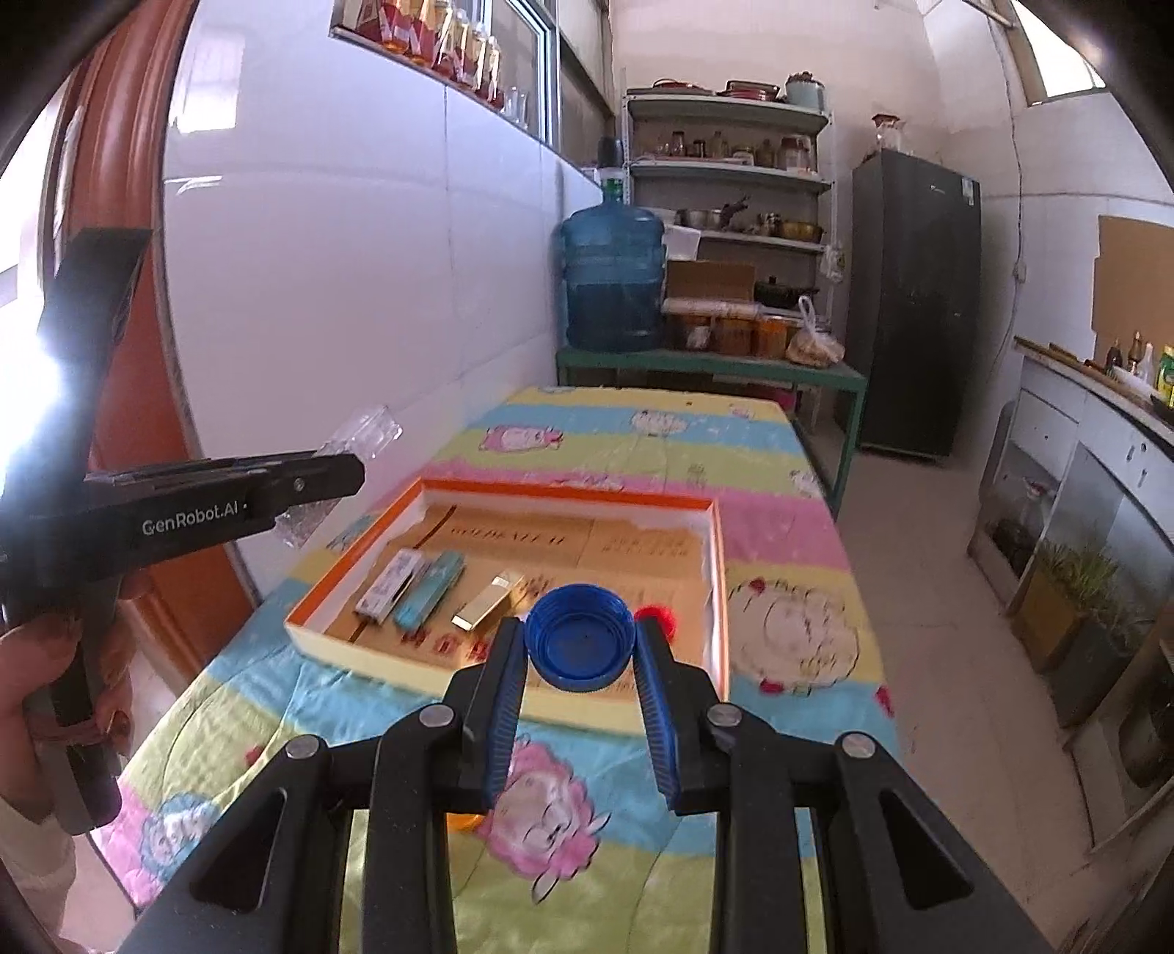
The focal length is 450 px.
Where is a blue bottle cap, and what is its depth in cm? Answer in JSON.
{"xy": [580, 635], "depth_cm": 12.2}
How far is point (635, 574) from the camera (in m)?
0.357
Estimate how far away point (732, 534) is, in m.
0.416
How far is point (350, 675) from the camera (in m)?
0.273
